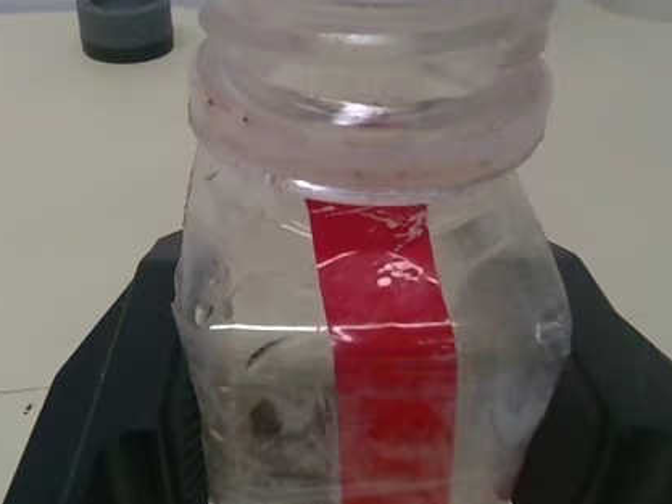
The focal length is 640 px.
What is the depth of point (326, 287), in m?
0.062
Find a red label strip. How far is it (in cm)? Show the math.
Location: (395, 361)
Endpoints: (337, 387), (457, 374)
Apparent size = sqrt((457 - 337)^2 + (387 - 374)^2) = 121 px
Actual size ≈ 1.1 cm
Distance = focal length * actual size / apparent size = 640 * 1.1 / 121 = 5.8 cm
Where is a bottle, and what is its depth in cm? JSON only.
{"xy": [374, 318], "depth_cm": 6.0}
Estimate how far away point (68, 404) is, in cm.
6.1
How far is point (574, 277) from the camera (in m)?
0.076
